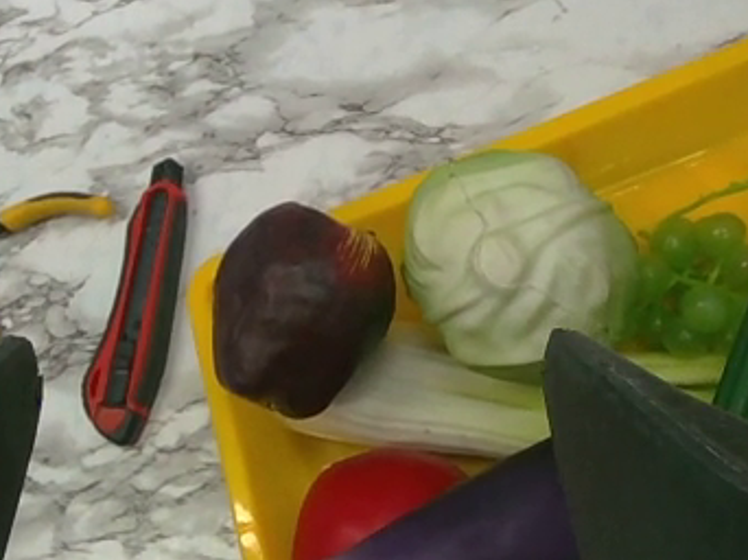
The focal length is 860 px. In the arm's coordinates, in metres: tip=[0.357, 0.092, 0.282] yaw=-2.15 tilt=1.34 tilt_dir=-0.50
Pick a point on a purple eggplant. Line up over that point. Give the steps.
Purple eggplant: at (488, 547)
Going straight down, the gripper lands at: (465, 502)
Offset right in the picture ~ 0.008 m
Offset up in the picture ~ -0.015 m
Picture right, in the arm's axes = (cos(yaw), sin(yaw)) = (cos(-2.15), sin(-2.15)) = (-0.547, -0.837)
Picture up, in the arm's axes = (-sin(yaw), cos(yaw)) = (0.837, -0.547)
Move = offset right * picture right + offset up * picture up = 0.008 * (-0.547, -0.837) + (-0.015) * (0.837, -0.547) = (-0.017, 0.002) m
New position = tip + move = (0.357, 0.092) + (-0.017, 0.002) = (0.340, 0.094) m
Length of the move = sqrt((-0.017)**2 + 0.002**2) = 0.017 m
Lined up before moving (within 0.02 m)? 0.017 < 0.02, so yes
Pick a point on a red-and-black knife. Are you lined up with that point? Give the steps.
Red-and-black knife: at (125, 372)
Going straight down, the gripper lands at: (465, 502)
Offset right in the picture ~ -0.183 m
Offset up in the picture ~ 0.087 m
Picture right, in the arm's axes = (cos(yaw), sin(yaw)) = (cos(-2.15), sin(-2.15)) = (-0.547, -0.837)
Picture up, in the arm's axes = (-sin(yaw), cos(yaw)) = (0.837, -0.547)
Move = offset right * picture right + offset up * picture up = -0.183 * (-0.547, -0.837) + 0.087 * (0.837, -0.547) = (0.173, 0.106) m
New position = tip + move = (0.357, 0.092) + (0.173, 0.106) = (0.530, 0.198) m
Length of the move = sqrt(0.173**2 + 0.106**2) = 0.203 m
Lined up (within 0.02 m)? 0.203 >= 0.02, so no
